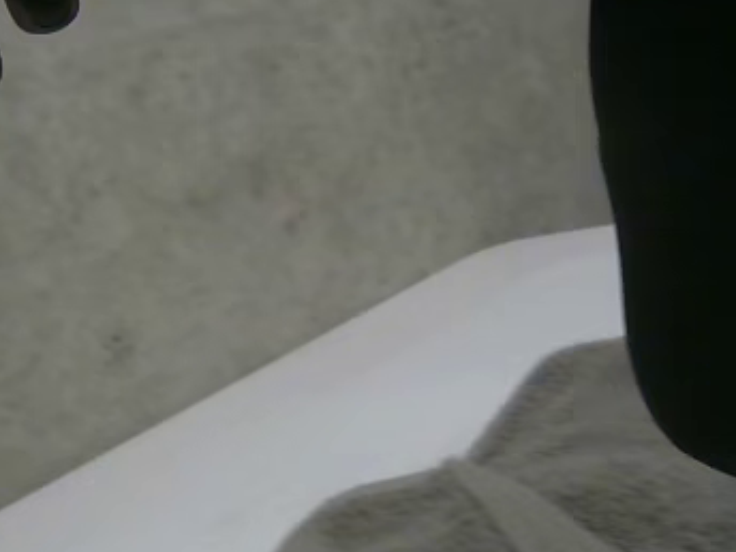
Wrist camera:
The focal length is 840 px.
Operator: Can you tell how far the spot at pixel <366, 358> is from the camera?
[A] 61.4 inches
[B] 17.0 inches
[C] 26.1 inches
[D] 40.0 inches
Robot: [C] 26.1 inches
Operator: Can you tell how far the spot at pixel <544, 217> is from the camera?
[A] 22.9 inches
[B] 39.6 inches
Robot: [B] 39.6 inches
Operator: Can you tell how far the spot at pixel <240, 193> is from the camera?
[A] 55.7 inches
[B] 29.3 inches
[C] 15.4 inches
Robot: [B] 29.3 inches
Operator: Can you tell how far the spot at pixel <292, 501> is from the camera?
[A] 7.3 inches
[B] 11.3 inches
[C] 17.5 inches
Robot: [C] 17.5 inches
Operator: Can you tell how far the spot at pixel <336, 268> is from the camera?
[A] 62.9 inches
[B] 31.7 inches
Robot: [B] 31.7 inches
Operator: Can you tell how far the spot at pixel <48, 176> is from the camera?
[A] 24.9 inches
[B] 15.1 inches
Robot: [A] 24.9 inches
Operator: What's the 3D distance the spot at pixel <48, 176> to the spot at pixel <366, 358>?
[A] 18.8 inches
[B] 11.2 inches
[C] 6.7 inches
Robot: [B] 11.2 inches
